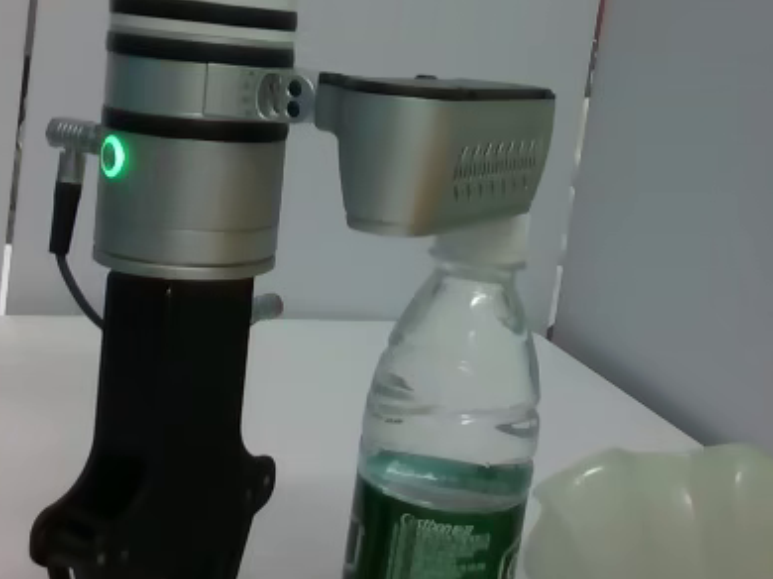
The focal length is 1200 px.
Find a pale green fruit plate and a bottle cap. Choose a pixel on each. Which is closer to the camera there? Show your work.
Pale green fruit plate: at (641, 534), depth ≈ 51.5 cm
Bottle cap: at (496, 242), depth ≈ 39.3 cm
Depths: 39.3 < 51.5
Closer: bottle cap
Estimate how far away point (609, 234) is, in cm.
88.1
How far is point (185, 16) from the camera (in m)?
0.341
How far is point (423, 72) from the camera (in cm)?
87.7
